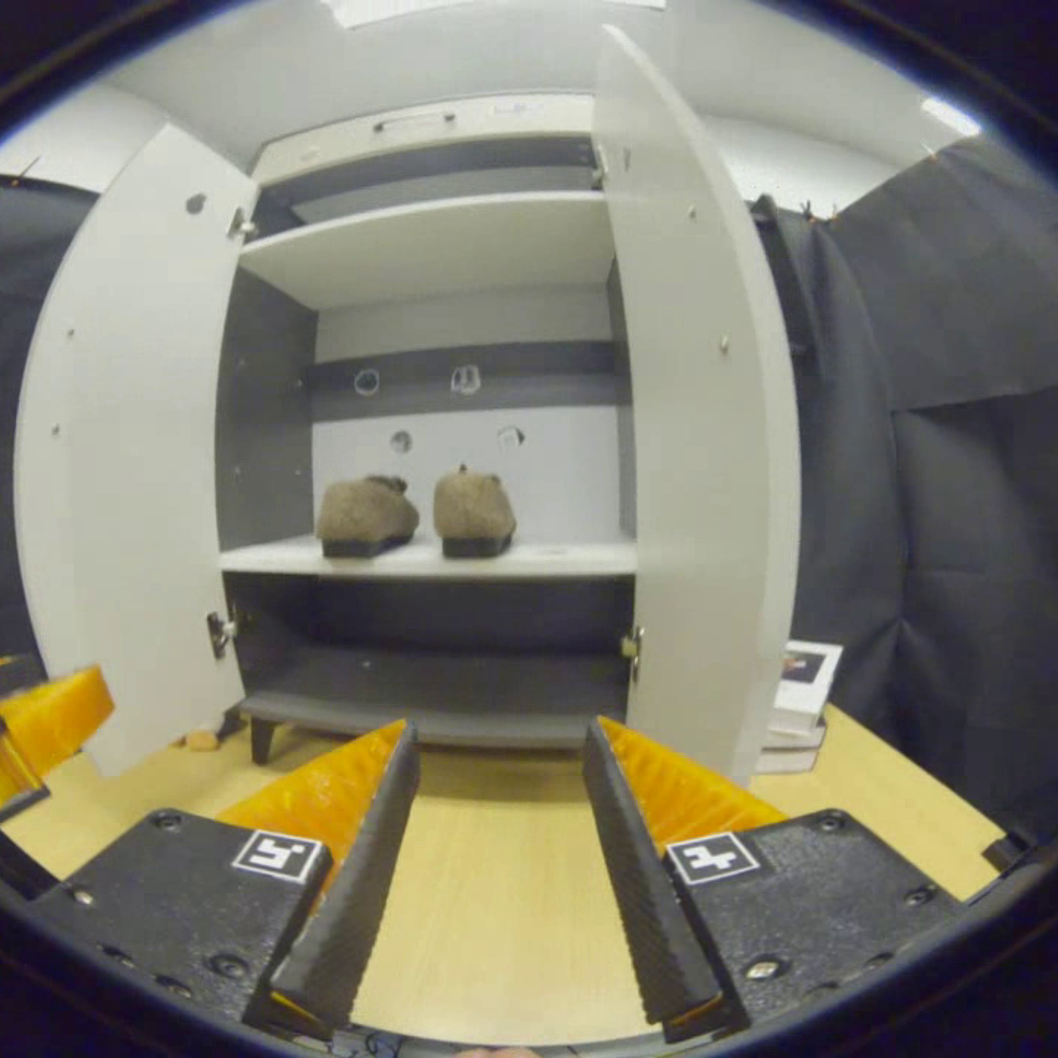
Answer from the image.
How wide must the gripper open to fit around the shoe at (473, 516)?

about 0.070 m

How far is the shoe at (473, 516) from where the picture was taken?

about 0.405 m

